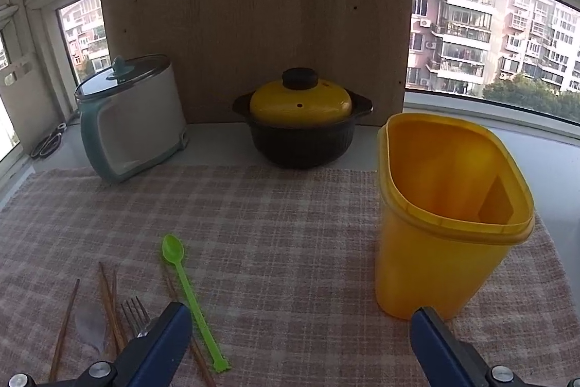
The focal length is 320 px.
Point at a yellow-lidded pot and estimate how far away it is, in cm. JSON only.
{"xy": [299, 99], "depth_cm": 39.3}
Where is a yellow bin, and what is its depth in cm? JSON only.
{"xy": [456, 201], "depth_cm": 30.5}
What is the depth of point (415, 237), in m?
0.188
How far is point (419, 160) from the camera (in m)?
0.293
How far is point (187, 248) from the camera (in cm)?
34.8
